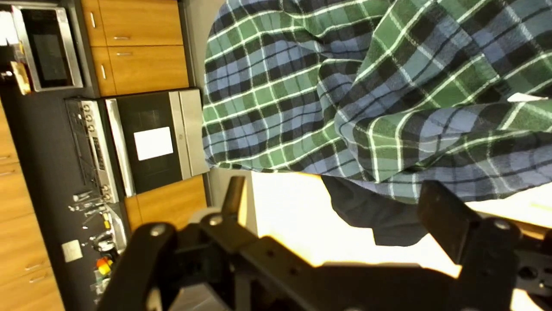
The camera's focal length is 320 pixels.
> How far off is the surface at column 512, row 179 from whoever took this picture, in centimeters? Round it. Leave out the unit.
32
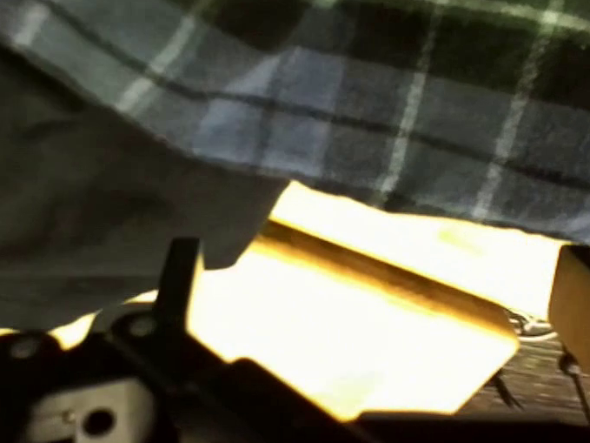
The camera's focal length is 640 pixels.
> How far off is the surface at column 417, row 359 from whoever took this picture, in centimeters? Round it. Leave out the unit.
31
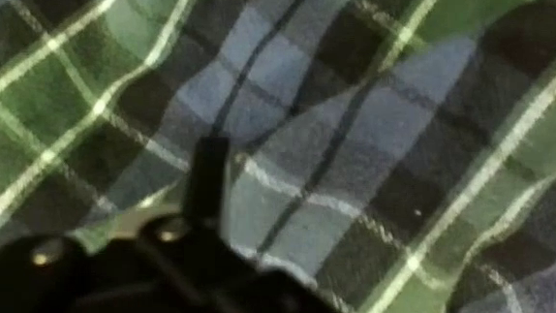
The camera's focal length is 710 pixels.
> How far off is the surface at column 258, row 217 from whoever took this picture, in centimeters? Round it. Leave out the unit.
20
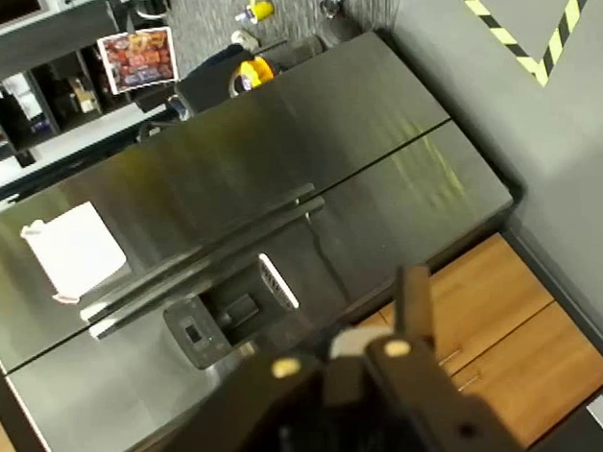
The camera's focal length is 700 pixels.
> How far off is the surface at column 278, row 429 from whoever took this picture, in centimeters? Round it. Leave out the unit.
10
